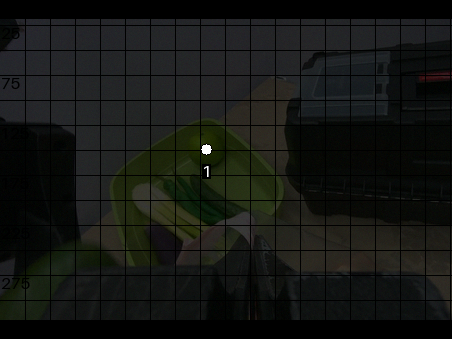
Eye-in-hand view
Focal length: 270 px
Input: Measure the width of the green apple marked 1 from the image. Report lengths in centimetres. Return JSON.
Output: {"answer_cm": 7.8}
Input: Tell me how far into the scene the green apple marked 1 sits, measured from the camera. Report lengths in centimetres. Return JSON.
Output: {"answer_cm": 59.8}
